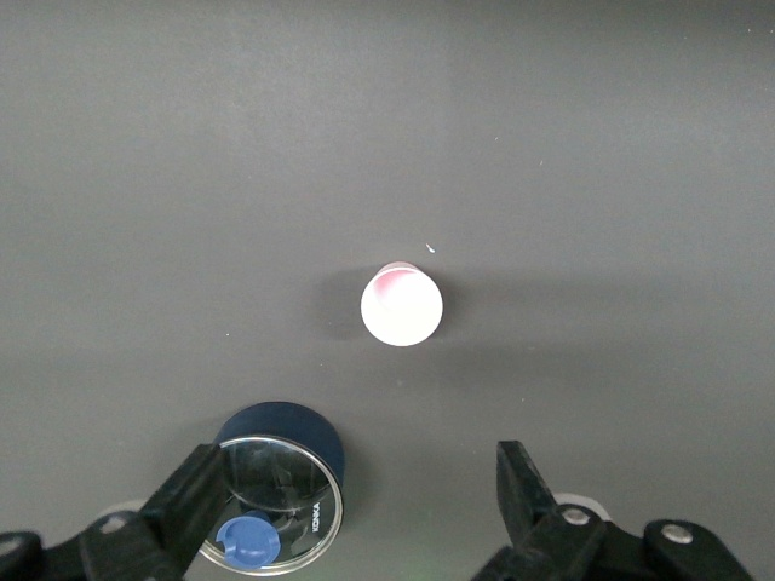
Q1. How wide must the gripper open to fit around the pink cup at [402, 305]?
A1. 3.0 inches

Q2. What is the depth value of the pink cup at [402, 305]?
A2. 18.8 inches

